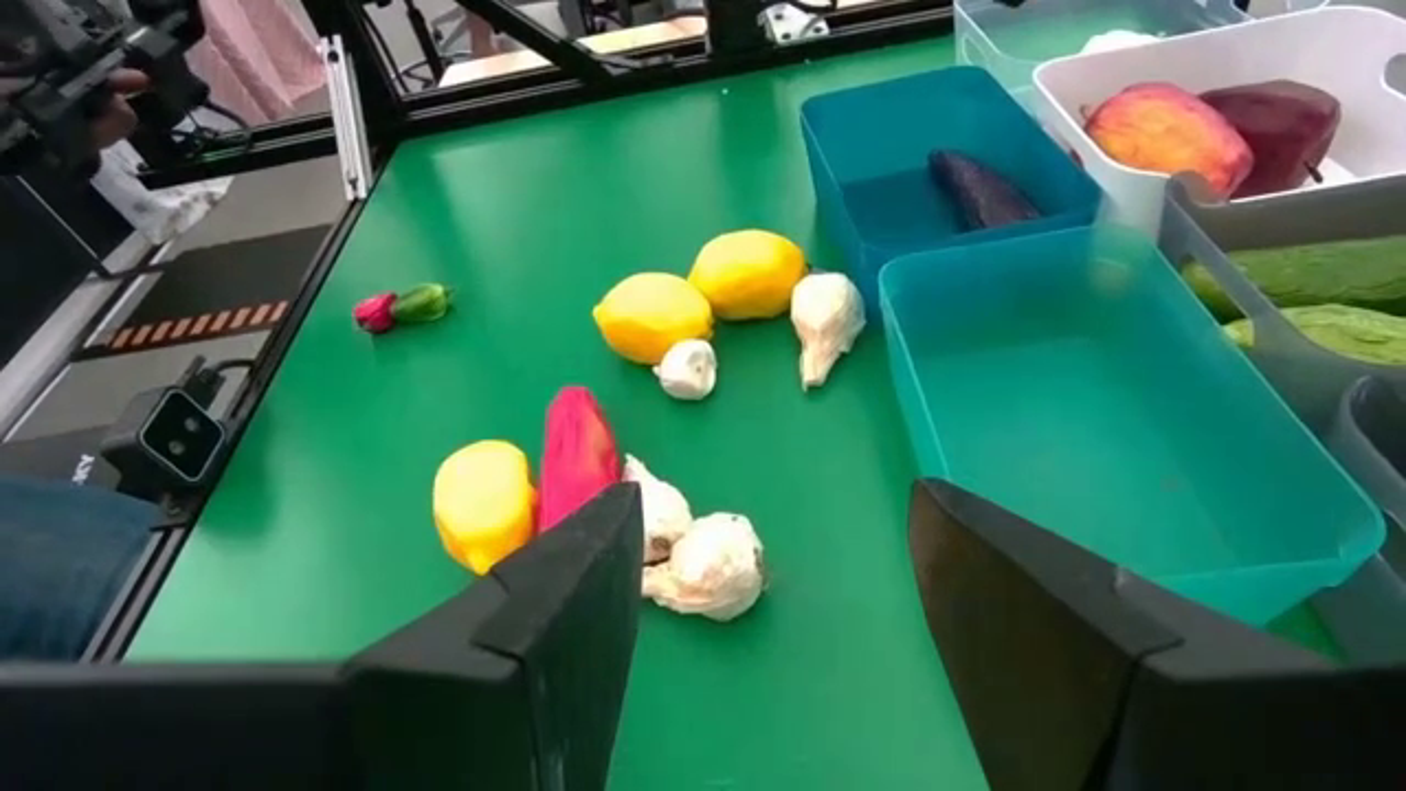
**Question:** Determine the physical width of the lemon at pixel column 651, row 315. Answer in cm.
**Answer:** Approximately 6.1 centimetres.

